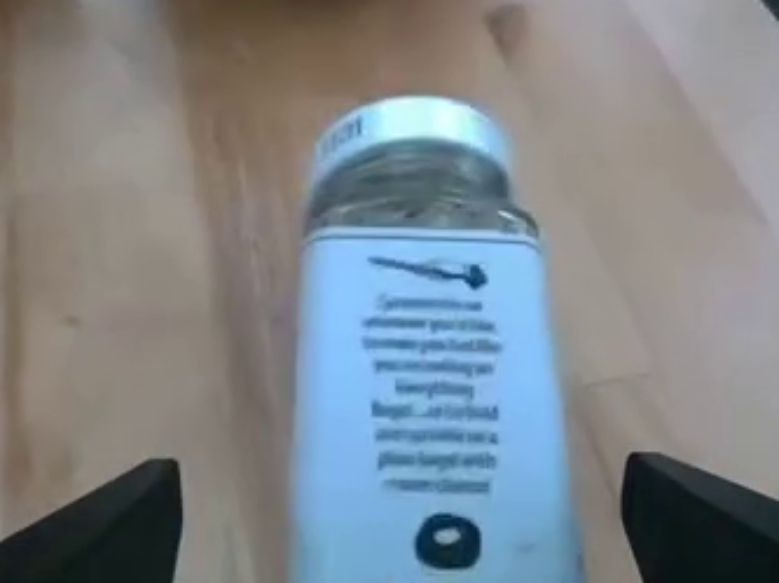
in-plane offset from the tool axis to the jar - Right 0.006 m; up 0.007 m
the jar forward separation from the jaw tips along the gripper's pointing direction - 0.005 m
